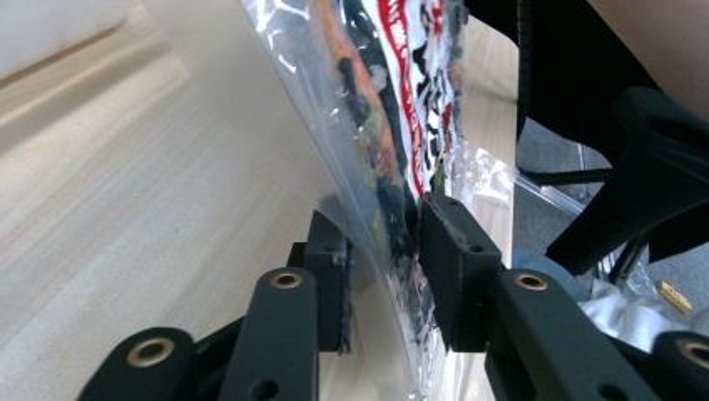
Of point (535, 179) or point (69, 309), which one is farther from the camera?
point (535, 179)

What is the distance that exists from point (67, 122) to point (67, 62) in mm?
43

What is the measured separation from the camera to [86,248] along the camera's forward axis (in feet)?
0.469

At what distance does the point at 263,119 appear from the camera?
0.707 ft

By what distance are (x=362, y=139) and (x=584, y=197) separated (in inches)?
58.01

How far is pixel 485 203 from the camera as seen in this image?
0.247 metres

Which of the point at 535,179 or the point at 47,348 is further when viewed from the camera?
the point at 535,179

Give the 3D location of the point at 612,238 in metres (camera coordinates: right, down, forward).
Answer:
(0.265, 0.038, 0.370)

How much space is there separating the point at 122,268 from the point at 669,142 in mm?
352

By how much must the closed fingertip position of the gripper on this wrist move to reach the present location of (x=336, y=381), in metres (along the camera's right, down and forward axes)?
(-0.017, 0.067, 0.035)

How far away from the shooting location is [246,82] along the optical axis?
224mm

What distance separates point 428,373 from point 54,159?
180 mm

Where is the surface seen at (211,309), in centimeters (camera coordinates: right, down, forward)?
(-5.8, 4.4, 14.7)

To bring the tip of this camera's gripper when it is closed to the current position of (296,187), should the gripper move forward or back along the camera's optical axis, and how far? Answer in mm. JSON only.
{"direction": "forward", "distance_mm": 84}

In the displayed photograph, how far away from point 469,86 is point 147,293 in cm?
30.5

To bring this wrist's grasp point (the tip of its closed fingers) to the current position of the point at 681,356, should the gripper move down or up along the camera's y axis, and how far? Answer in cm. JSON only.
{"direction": "down", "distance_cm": 1.7}

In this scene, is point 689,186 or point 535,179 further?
point 535,179

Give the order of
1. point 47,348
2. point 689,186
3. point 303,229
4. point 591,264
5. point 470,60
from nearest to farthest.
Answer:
1. point 47,348
2. point 303,229
3. point 689,186
4. point 470,60
5. point 591,264

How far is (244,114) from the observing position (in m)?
0.213

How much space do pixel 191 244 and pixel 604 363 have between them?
152 mm

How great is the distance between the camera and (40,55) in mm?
175

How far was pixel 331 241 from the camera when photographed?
3.38 inches

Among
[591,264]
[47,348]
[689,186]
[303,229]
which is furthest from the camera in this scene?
[591,264]

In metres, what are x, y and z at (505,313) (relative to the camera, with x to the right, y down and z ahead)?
(0.028, 0.021, 0.067)

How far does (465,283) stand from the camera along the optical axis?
0.252ft

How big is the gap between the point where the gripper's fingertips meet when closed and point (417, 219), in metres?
0.012

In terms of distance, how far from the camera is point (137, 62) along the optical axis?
0.208 m
